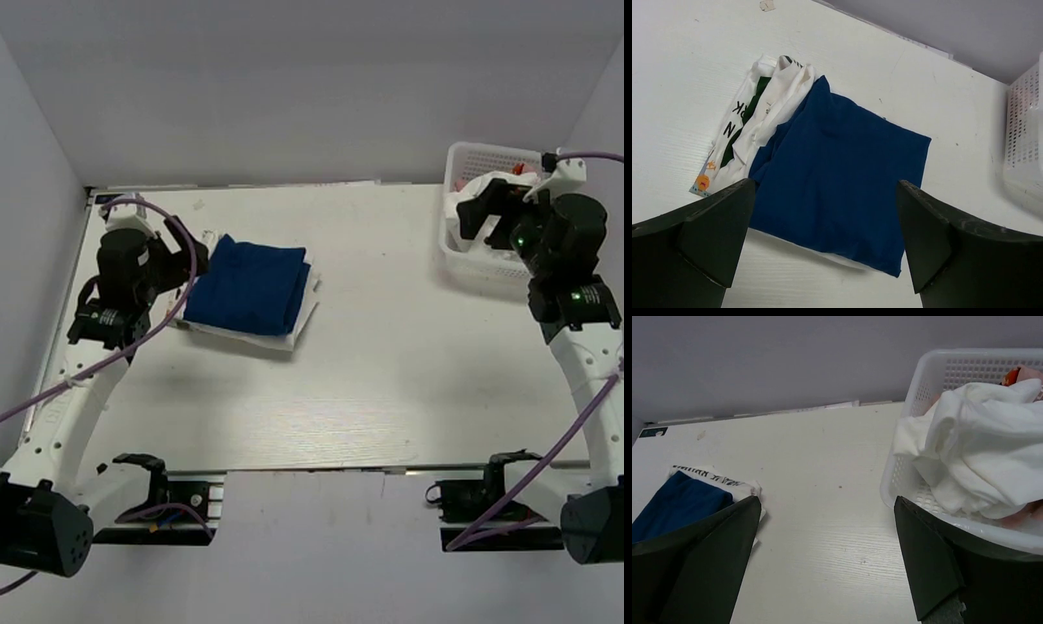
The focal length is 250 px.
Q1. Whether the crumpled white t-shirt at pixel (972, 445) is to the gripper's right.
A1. Yes

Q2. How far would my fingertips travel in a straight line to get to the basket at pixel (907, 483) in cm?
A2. Around 33.1 cm to the basket at pixel (907, 483).

